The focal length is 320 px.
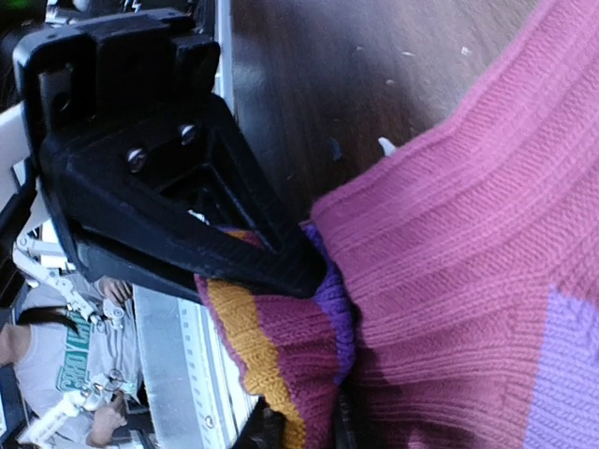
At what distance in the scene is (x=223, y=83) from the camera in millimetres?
194

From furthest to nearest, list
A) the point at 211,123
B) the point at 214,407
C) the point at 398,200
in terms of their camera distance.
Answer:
the point at 214,407 → the point at 211,123 → the point at 398,200

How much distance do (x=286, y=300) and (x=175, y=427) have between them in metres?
0.373

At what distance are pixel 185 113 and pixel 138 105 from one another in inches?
0.64

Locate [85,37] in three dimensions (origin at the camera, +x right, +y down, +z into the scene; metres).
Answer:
(-0.059, -0.050, 0.062)

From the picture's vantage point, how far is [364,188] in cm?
8.2

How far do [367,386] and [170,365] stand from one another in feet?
0.973

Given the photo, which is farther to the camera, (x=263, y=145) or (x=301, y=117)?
(x=263, y=145)

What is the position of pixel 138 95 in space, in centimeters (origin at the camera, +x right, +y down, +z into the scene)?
(-5.3, -4.1, 8.7)

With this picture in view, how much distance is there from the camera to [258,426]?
0.066 meters

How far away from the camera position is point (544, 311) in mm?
47

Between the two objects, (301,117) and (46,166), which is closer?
(46,166)

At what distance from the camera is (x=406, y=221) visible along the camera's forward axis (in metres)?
0.073

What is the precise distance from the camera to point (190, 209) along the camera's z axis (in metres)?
0.124

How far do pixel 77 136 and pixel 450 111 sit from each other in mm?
99

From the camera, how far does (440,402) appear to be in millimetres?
63

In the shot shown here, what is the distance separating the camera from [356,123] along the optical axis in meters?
0.097

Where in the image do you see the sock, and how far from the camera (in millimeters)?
(281,346), 72 millimeters
